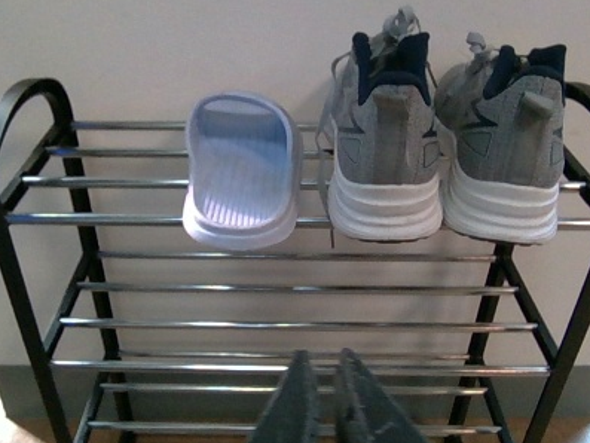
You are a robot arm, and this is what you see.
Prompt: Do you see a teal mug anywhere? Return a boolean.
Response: False

Prompt: How much distance separates the camera from the spot at [115, 94]? In centimeters, please. Round it.
Response: About 59cm from the camera.

Prompt: Give a pixel on the pale blue slipper, and its distance along the optical axis in centimeters. If something is missing from the image, reply 'not visible'.
Response: [242, 168], 48cm

